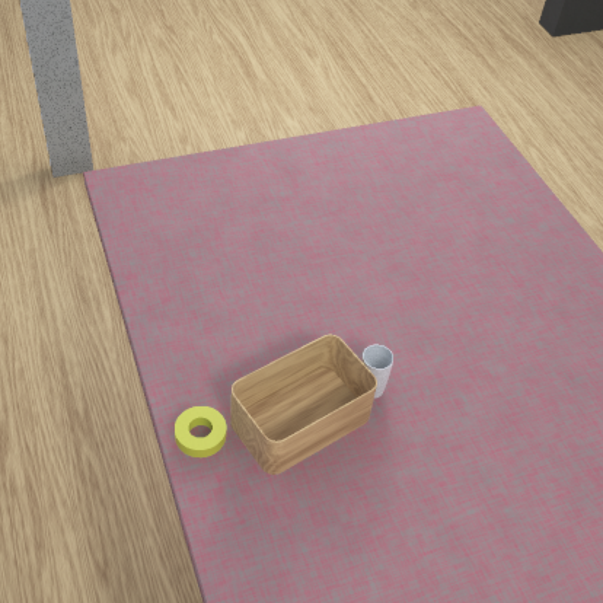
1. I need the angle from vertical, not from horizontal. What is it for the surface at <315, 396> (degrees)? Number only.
90
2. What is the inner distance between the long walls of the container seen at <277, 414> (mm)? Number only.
105
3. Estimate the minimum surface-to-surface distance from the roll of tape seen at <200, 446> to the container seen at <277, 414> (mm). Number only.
9
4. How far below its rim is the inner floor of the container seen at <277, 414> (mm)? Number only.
76
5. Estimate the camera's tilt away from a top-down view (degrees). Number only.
41
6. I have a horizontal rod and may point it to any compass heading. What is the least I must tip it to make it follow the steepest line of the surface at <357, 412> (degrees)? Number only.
90
